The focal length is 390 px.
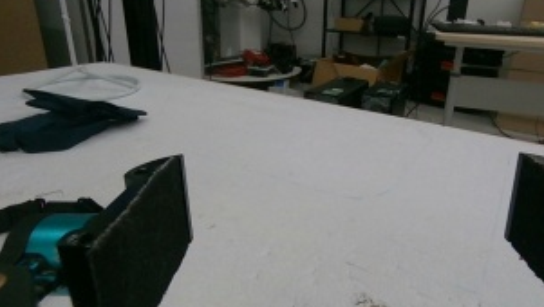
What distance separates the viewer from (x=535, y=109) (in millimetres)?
1621

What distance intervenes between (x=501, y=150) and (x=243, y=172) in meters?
0.239

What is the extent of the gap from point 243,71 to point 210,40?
33.6cm

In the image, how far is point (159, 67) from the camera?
152.8 centimetres

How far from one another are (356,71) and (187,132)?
2.343 metres

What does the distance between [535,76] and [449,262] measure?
8.156 ft

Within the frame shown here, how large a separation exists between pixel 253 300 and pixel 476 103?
1819 mm

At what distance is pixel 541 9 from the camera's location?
6.607 feet

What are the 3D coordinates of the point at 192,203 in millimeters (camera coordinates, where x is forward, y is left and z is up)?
(265, 52, -33)

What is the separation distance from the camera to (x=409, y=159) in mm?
328

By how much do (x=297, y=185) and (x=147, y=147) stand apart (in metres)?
0.148

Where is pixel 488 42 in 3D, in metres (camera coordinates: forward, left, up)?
(1.233, -0.713, 0.366)

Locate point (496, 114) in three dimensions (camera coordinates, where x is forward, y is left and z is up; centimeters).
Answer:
(258.7, -155.0, 27.0)

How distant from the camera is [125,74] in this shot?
0.634m

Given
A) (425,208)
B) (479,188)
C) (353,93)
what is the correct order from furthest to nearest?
(353,93) > (479,188) > (425,208)

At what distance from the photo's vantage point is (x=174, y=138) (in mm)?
377

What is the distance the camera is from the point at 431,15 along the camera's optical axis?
2.870 metres

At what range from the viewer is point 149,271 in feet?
0.260

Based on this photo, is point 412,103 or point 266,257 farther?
point 412,103

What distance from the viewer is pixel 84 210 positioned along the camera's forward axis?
233 mm

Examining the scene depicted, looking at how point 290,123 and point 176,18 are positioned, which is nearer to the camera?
point 290,123

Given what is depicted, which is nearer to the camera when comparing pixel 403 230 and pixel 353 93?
pixel 403 230

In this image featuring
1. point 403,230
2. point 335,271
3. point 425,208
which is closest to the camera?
point 335,271
